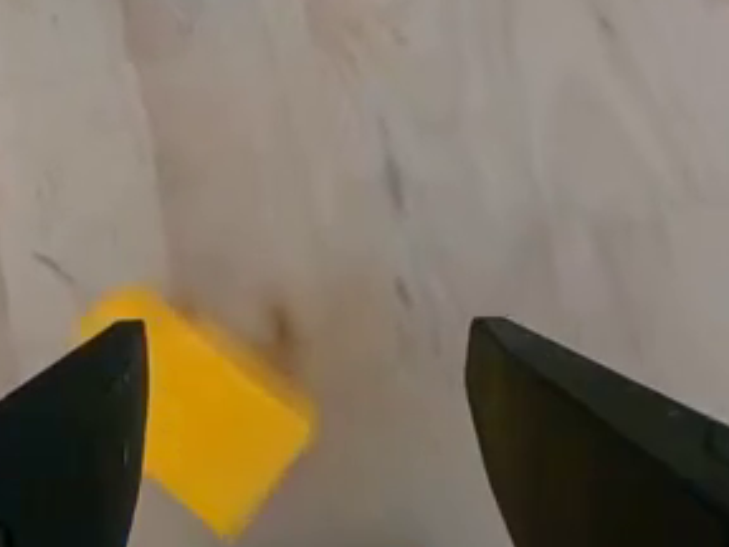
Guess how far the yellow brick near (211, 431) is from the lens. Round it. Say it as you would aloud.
eighteen centimetres
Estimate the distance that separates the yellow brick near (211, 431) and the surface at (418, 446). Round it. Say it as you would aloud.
six centimetres
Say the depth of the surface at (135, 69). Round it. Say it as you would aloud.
twenty-one centimetres
